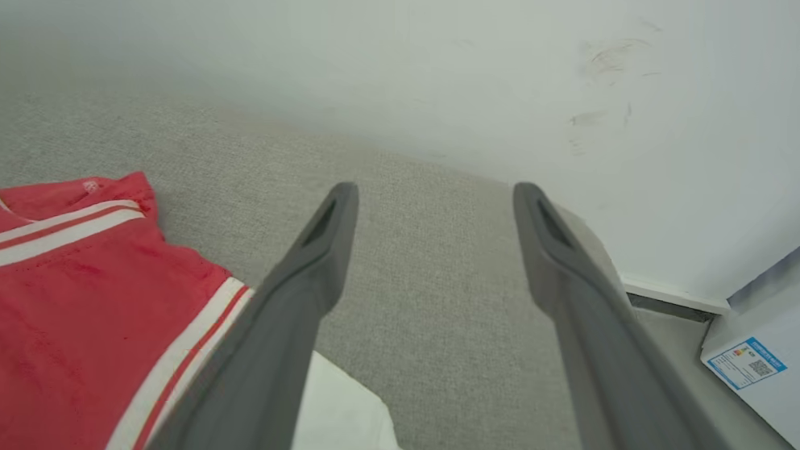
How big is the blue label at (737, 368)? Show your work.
True size ≈ 10.8 cm
Endpoints: (720, 378), (770, 352)
Apparent size = √((770 - 720)² + (378 - 352)²) = 56 px
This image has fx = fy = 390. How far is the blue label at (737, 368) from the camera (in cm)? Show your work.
Distance = focal length · true size / apparent size = 390 · 10.8 / 56 = 75.2 cm
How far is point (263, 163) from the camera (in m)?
0.324
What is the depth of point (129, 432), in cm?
16.4
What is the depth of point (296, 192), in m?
0.311
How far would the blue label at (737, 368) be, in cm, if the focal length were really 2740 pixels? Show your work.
Distance = focal length · true size / apparent size = 2740 · 10.8 / 56 = 528.4 cm
